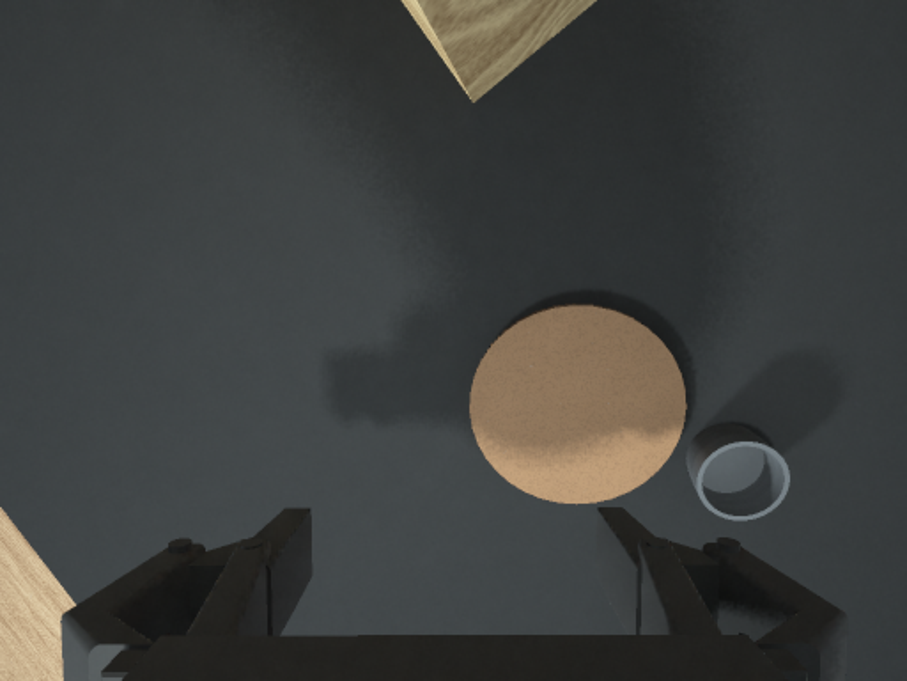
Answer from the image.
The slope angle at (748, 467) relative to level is 0 degrees.
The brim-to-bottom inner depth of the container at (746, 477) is 16 mm.
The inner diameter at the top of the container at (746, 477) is 31 mm.
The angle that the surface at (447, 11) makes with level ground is 90 degrees.
